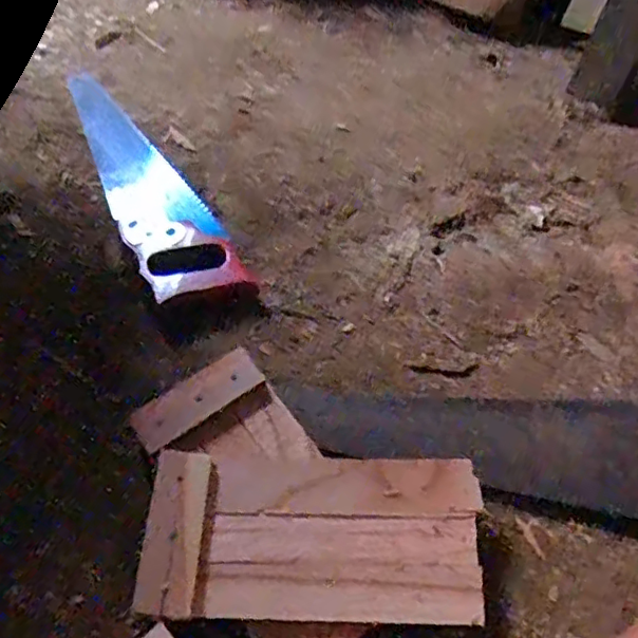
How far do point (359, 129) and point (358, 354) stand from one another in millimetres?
289

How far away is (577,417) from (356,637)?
223 millimetres

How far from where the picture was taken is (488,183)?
0.619m

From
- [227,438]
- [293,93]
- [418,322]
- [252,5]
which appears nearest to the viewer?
[227,438]

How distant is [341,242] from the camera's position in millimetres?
584

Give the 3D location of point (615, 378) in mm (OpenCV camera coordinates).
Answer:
(230, 46, 489)

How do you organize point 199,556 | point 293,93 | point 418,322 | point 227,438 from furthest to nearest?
point 293,93 > point 418,322 > point 227,438 > point 199,556

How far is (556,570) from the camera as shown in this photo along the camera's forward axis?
0.406 meters

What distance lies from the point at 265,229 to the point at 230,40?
0.372m

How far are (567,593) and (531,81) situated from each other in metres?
0.542

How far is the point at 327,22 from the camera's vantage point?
2.727 ft

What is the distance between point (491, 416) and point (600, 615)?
0.471 ft

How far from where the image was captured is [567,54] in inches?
27.34

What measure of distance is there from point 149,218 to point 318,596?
369 mm

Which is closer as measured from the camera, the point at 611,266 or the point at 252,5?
the point at 611,266

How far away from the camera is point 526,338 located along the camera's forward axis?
51.8 centimetres

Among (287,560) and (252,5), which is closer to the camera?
(287,560)

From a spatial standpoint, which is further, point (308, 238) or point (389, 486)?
point (308, 238)

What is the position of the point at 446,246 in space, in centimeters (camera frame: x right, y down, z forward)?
(11.7, -6.7, 58.1)

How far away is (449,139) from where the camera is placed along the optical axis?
649 mm

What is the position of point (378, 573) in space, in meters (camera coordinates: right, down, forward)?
(0.037, 0.157, 0.388)

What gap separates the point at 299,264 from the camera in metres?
0.568

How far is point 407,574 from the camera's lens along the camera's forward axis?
0.387 meters
